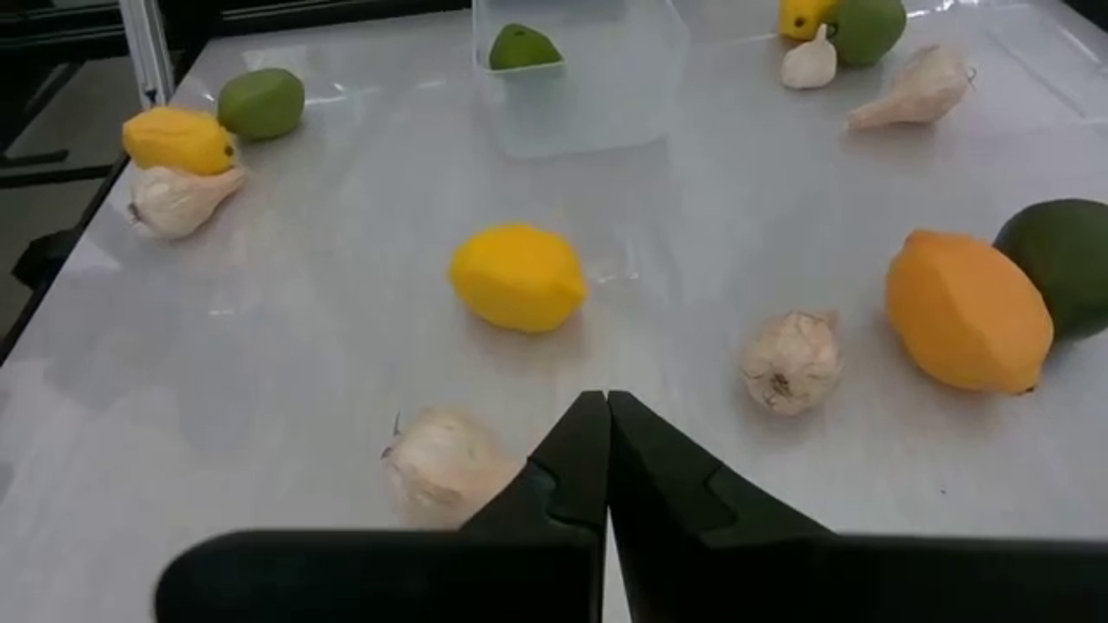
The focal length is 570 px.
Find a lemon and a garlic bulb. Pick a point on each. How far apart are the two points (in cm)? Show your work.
Lemon: pixel (516, 277), depth ≈ 25.3 cm
Garlic bulb: pixel (447, 464), depth ≈ 20.5 cm
Gap in the image plane ≈ 7.4 cm
Depth gap = 25.3 - 20.5 = 4.8 cm
Total distance = sqrt(gap in the image plane^2 + depth gap^2) = sqrt(7.4^2 + 4.8^2) = 8.8 cm
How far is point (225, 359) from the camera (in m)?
0.286
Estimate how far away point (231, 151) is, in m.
0.365
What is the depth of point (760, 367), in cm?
22.6
